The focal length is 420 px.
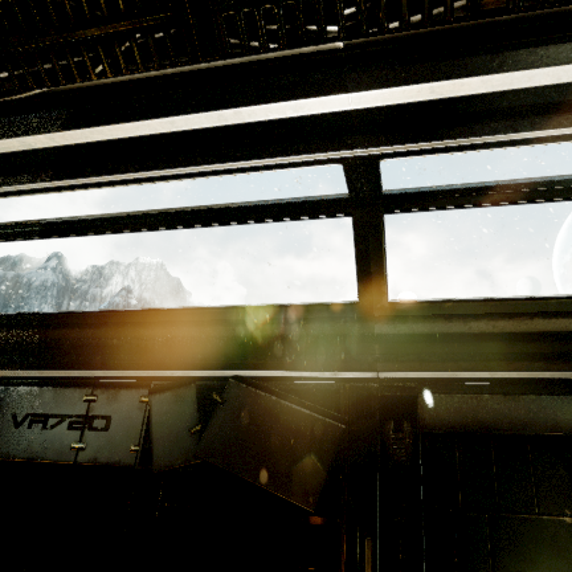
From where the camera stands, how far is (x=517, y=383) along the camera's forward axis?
2.71 metres

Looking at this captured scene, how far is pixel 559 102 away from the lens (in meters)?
1.78

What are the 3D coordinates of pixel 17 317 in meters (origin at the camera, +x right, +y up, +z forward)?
(-2.13, -0.27, 3.58)

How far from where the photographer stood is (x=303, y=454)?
9.38ft

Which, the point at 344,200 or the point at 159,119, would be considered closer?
the point at 159,119

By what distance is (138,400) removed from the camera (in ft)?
11.3

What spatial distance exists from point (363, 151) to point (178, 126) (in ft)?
3.02

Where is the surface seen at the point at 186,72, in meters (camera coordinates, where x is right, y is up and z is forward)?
(-0.42, 0.91, 1.92)

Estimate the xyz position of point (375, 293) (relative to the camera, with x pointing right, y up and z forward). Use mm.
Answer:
(596, -57, 2741)

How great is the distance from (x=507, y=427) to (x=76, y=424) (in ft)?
10.7

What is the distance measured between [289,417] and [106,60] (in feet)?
7.63

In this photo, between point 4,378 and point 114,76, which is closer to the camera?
point 114,76

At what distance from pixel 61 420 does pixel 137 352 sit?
0.88 m

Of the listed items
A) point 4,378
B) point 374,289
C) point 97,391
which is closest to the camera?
point 374,289

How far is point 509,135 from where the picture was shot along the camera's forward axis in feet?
6.47

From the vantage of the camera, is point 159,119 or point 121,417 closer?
point 159,119

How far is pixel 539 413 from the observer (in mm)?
2592

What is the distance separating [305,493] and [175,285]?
58.1 metres

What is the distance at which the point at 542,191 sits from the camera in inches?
90.0

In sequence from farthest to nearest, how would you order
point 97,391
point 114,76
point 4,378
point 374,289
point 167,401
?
1. point 4,378
2. point 97,391
3. point 167,401
4. point 374,289
5. point 114,76

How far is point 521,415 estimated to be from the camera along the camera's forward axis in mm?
2620

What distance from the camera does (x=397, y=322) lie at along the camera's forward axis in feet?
9.09

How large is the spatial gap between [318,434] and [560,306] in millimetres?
1770
